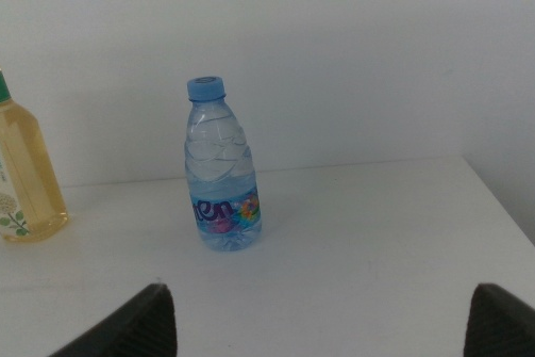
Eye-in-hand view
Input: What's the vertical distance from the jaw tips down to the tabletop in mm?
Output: Approx. 180 millimeters.
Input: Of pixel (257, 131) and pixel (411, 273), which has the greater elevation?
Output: Pixel (257, 131).
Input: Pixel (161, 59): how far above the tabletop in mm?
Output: Approx. 153 millimeters.
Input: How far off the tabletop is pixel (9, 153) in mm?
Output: Approx. 95 millimeters.
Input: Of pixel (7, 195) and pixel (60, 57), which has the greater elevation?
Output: Pixel (60, 57).
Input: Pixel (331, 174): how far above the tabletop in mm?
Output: Approx. 0 millimeters.
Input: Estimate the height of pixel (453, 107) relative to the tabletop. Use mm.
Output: Approx. 75 millimeters.
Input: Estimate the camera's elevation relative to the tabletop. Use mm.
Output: Approx. 261 millimeters.
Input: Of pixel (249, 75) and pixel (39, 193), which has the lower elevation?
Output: Pixel (39, 193).
